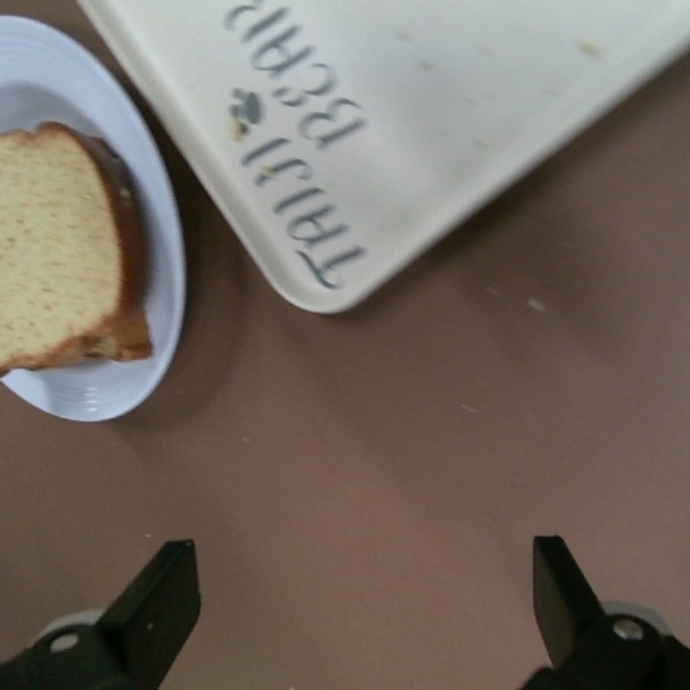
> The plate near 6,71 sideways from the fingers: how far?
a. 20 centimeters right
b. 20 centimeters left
b. 20 centimeters left
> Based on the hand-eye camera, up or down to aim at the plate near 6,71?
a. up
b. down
a. up
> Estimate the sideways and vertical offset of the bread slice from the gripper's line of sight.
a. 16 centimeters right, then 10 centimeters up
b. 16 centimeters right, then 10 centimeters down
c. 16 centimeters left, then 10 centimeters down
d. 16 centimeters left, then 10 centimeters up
d. 16 centimeters left, then 10 centimeters up
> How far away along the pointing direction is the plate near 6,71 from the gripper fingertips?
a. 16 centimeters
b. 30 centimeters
a. 16 centimeters
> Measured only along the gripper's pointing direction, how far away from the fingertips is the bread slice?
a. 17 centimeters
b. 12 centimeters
b. 12 centimeters
